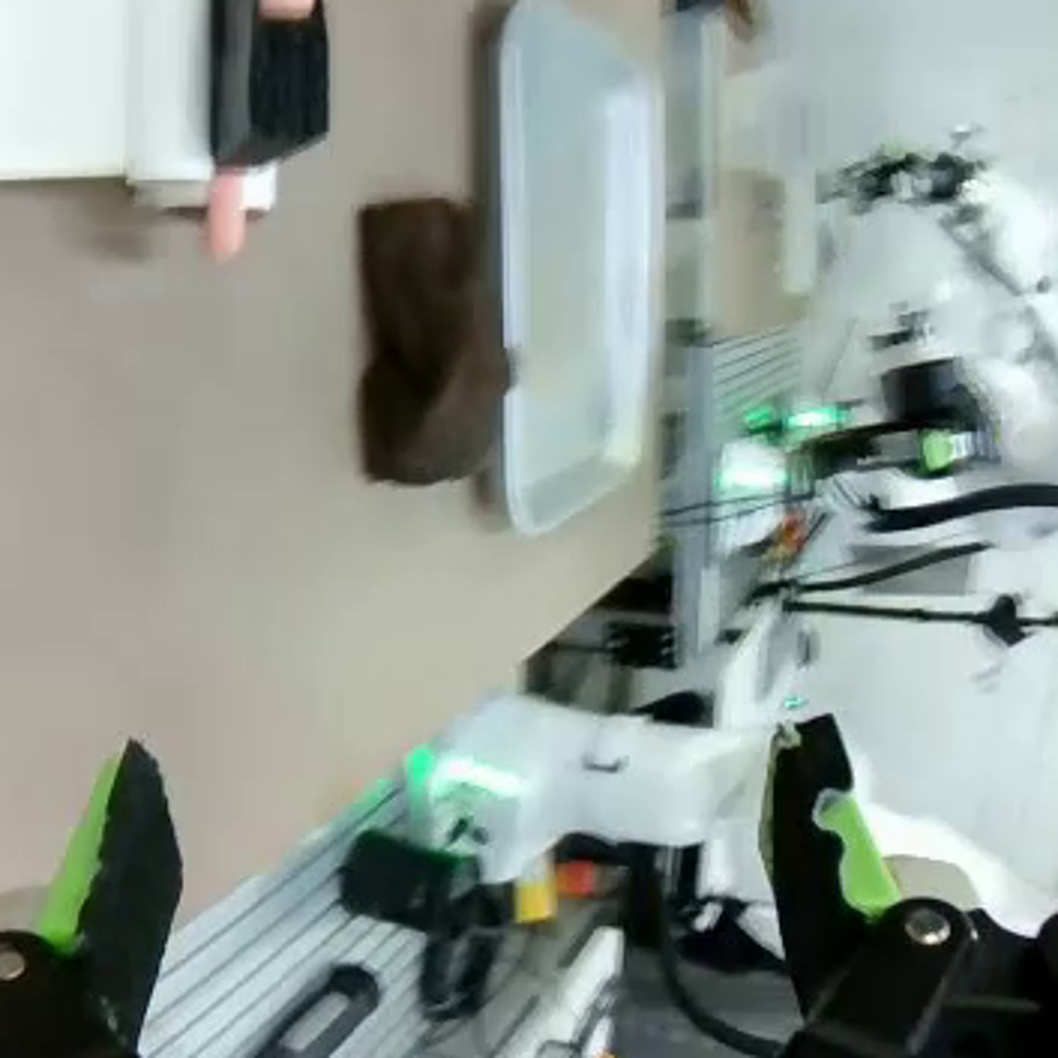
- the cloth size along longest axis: 0.158 m
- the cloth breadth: 0.072 m
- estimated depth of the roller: 0.264 m
